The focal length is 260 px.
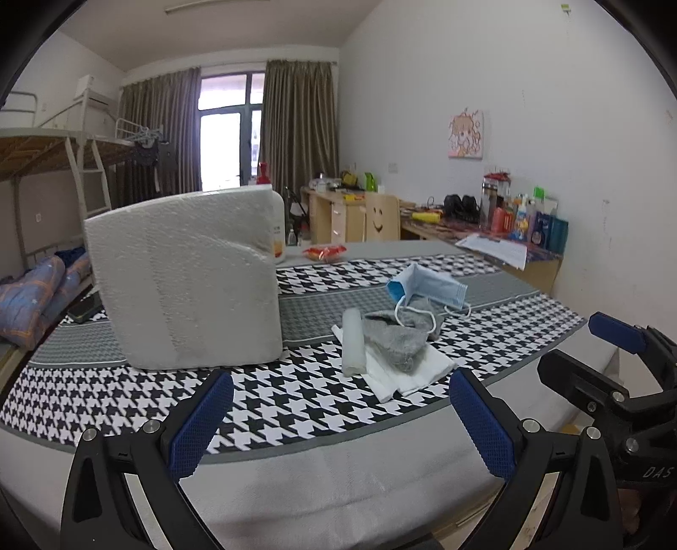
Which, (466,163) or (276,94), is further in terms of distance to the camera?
(276,94)

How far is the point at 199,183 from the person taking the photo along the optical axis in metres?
3.048

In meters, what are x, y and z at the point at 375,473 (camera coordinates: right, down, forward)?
(0.024, 0.119, 0.144)

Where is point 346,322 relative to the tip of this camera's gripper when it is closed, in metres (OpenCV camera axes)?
(0.007, -0.003, 0.165)

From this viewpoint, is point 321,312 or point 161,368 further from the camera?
point 321,312

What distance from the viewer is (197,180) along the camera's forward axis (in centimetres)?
300.4

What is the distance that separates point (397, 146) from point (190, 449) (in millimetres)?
2352

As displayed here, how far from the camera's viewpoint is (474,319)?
329mm

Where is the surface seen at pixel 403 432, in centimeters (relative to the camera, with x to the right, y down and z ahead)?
(4.8, 10.5, 17.5)

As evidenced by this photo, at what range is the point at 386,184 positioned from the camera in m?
2.228

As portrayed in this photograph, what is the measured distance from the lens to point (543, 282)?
0.818 metres

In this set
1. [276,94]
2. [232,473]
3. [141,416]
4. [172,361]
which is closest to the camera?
[232,473]

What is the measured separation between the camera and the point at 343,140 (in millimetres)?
3086

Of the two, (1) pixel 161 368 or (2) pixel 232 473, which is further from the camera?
(1) pixel 161 368

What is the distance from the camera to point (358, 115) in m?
2.558

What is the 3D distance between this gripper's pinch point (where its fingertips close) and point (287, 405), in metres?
0.097

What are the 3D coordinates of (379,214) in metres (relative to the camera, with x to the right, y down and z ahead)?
(0.176, -0.365, 1.132)

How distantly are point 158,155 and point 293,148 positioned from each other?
72.67 inches

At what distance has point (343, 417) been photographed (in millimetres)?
189

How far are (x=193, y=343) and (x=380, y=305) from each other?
9.60 inches

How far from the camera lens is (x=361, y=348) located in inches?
9.95

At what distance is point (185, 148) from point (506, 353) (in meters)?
3.969

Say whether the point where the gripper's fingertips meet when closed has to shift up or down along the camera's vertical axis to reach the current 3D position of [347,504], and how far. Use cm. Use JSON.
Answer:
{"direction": "down", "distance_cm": 9.4}

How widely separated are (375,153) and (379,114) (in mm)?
432

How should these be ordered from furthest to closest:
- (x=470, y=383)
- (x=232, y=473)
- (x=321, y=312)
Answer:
(x=321, y=312)
(x=232, y=473)
(x=470, y=383)

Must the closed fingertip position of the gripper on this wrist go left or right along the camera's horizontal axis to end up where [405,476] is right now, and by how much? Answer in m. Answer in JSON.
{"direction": "right", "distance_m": 0.044}

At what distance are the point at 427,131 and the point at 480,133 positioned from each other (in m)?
0.536
